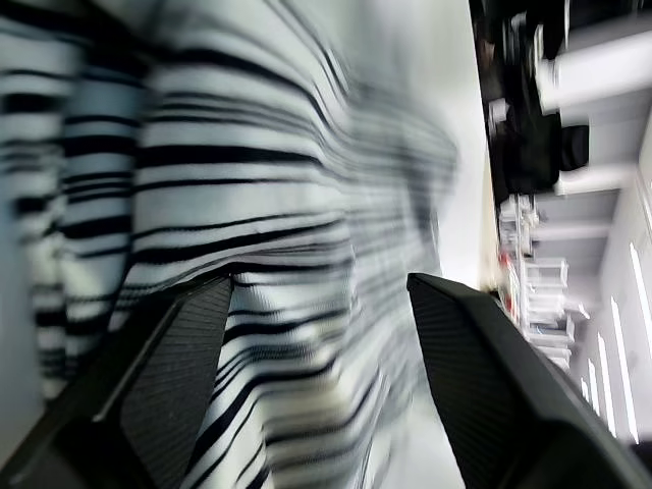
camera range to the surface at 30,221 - 71 millimetres.
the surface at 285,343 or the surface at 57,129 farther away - The surface at 285,343.
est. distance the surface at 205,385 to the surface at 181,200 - 49 millimetres.
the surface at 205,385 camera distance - 80 millimetres.
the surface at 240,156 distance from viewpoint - 89 millimetres.
